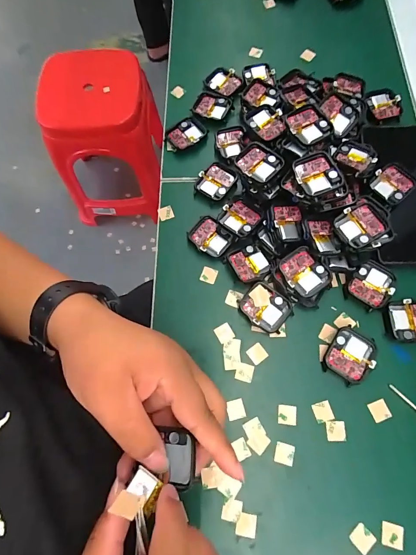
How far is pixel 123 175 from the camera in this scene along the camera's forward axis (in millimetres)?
1224

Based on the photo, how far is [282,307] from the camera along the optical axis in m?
0.307

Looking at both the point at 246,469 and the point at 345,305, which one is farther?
the point at 345,305

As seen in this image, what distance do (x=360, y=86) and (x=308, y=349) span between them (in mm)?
315

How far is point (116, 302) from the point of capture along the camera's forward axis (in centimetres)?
28.8

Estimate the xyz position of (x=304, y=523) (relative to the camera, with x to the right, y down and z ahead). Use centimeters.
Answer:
(7.6, 19.4, 26.3)

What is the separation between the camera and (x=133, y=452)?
0.211 meters

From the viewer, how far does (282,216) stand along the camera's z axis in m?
0.310

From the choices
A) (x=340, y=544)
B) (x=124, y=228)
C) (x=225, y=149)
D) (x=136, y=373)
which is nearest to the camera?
(x=136, y=373)

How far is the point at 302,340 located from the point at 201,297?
4.06 inches

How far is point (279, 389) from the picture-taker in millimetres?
293

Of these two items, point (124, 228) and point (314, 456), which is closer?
point (314, 456)

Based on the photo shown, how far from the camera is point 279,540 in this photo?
0.853 feet

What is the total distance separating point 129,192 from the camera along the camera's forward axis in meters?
1.253

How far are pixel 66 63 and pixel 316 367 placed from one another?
0.919 metres

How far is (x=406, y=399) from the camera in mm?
287

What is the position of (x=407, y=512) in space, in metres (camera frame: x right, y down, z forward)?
(0.157, 0.184, 0.263)

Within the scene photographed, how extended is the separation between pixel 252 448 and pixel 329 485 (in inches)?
2.62

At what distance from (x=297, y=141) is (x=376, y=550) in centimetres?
35.2

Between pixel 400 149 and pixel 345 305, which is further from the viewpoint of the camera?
pixel 400 149

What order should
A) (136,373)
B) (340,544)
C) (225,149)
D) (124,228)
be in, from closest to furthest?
1. (136,373)
2. (340,544)
3. (225,149)
4. (124,228)

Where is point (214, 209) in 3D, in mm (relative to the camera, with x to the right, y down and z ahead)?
(7, -74, 341)
